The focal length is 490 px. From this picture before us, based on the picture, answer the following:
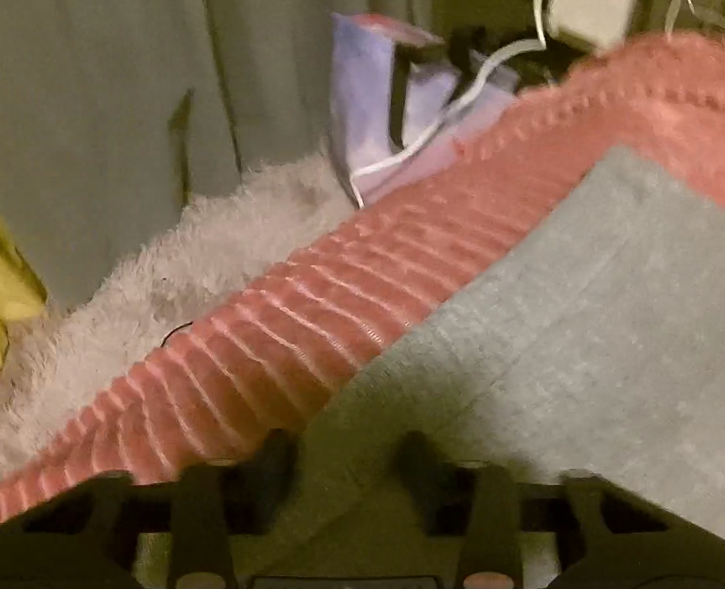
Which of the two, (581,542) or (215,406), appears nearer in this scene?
(581,542)

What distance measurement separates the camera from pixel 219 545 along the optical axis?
0.06m

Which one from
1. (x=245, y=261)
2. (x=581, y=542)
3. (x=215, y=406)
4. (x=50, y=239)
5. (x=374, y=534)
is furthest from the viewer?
(x=245, y=261)

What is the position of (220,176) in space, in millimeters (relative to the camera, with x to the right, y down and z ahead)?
(-301, -256, 982)

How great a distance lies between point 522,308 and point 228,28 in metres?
0.79

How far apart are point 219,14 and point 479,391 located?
806mm

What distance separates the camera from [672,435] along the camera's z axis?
0.448 feet

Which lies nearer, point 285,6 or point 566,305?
point 566,305

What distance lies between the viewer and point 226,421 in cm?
15.4

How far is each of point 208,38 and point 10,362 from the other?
743 millimetres

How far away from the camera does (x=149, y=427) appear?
0.499 ft

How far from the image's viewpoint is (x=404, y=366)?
154mm

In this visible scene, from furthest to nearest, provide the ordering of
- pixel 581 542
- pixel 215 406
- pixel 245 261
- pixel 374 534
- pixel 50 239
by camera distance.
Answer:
pixel 245 261
pixel 50 239
pixel 215 406
pixel 374 534
pixel 581 542

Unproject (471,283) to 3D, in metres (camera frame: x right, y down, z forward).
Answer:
(0.041, -0.005, 0.179)

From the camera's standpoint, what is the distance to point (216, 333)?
0.611 ft

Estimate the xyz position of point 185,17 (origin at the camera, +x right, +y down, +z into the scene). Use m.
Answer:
(-0.284, -0.462, 0.663)

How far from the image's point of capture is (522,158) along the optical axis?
0.25m

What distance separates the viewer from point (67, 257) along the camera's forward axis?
2.434 feet

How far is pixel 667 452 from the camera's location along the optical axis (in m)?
0.13

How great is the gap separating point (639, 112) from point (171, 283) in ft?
2.78

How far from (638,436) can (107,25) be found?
0.79 metres

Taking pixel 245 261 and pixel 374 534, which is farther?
pixel 245 261

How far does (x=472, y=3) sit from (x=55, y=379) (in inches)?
46.06
